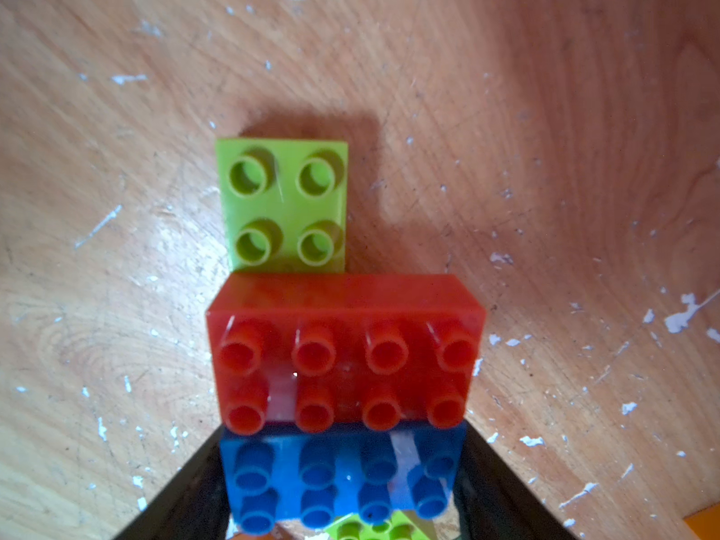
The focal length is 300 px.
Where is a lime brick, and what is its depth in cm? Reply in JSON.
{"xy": [283, 179], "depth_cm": 7.5}
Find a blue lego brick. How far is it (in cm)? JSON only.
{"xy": [295, 463], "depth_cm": 7.9}
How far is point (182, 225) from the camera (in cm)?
9.7
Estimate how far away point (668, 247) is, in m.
0.110
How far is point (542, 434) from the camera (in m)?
0.142
